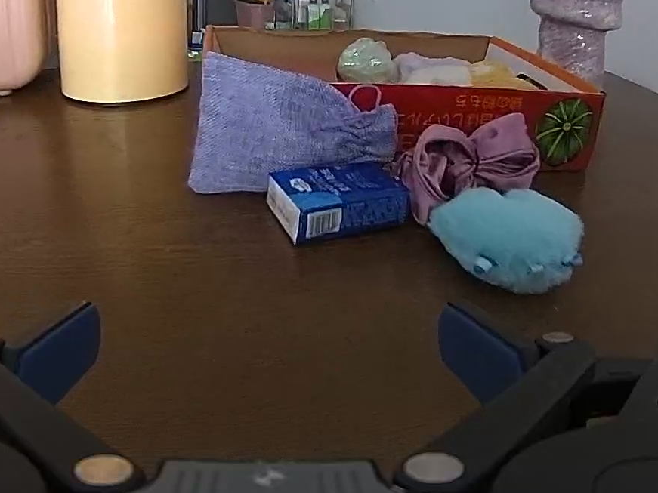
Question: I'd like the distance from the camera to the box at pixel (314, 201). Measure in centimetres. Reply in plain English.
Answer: The range from the camera to the box at pixel (314, 201) is 32.2cm.

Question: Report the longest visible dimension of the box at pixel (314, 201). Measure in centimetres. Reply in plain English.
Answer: The true length of the box at pixel (314, 201), not its pixel size, is 8.3cm.

